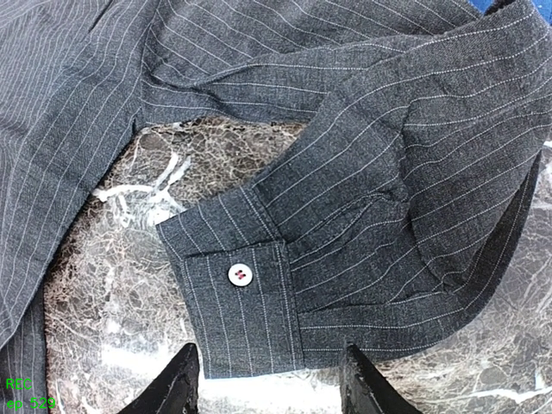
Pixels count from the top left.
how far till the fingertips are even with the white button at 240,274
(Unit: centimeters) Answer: Roughly 4.8 cm
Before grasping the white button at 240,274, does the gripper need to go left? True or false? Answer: True
